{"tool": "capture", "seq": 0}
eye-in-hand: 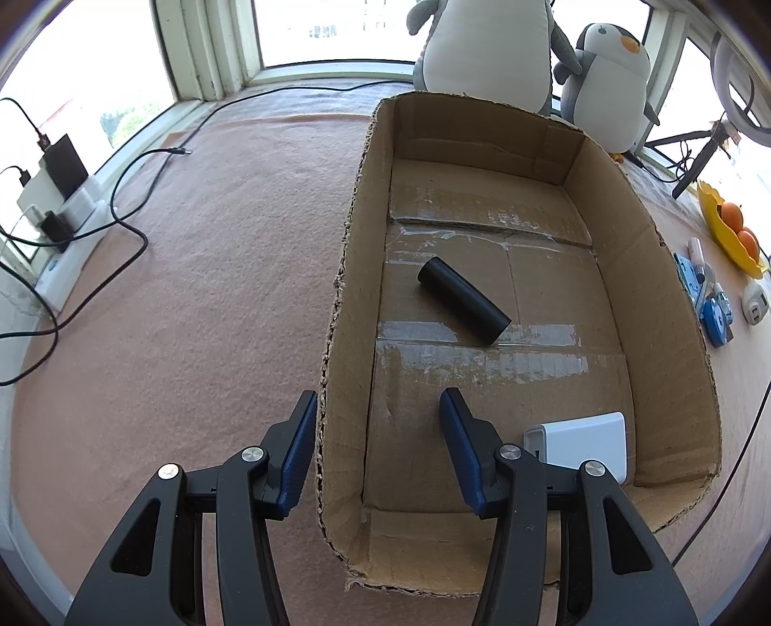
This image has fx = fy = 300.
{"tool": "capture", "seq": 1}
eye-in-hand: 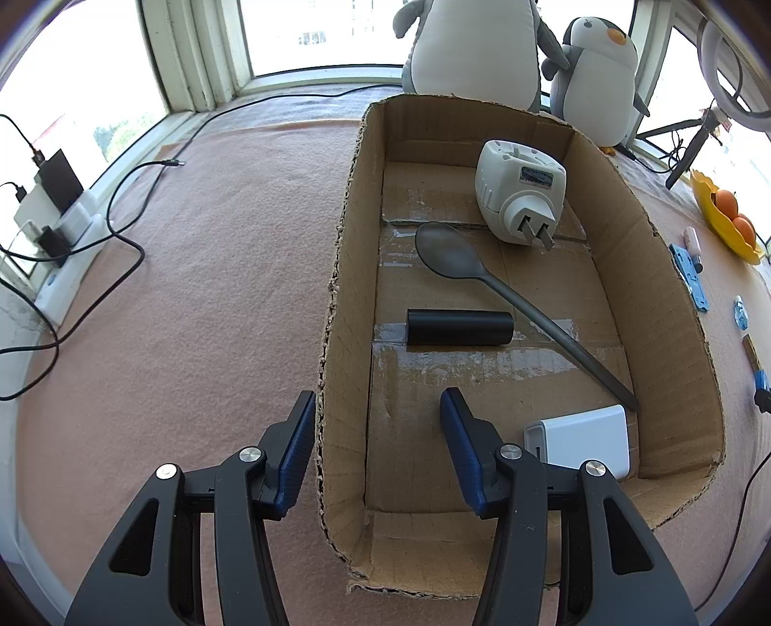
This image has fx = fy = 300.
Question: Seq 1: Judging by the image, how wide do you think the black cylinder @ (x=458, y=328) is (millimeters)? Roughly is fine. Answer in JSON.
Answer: {"answer_mm": 17}

